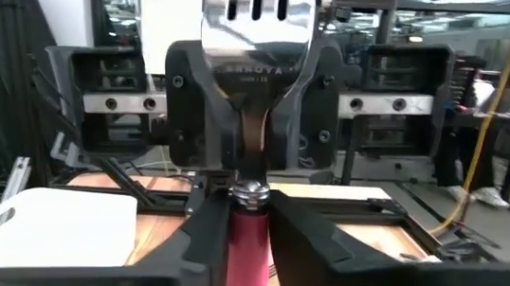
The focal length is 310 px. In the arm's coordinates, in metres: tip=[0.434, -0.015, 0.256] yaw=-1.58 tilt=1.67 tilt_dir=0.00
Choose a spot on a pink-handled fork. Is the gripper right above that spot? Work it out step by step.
Pink-handled fork: at (245, 247)
Where the gripper would land: (252, 199)
Error right in the image ≈ -0.002 m
Error up in the image ≈ -0.013 m
Image right, in the arm's axes = (cos(yaw), sin(yaw)) = (cos(-1.58), sin(-1.58)) = (-0.009, -1.000)
Image up, in the arm's axes = (-sin(yaw), cos(yaw)) = (1.000, -0.009)
Move = error right × image right + error up × image up = -0.002 × (-0.009, -1.000) + (-0.013) × (1.000, -0.009) = (-0.013, 0.002) m
Target = tip + move = (0.434, -0.015) + (-0.013, 0.002) = (0.421, -0.013) m
Length of the move = √((-0.013)² + 0.002²) = 0.013 m
Lined up (within 0.02 m)? 0.013 < 0.02, so yes
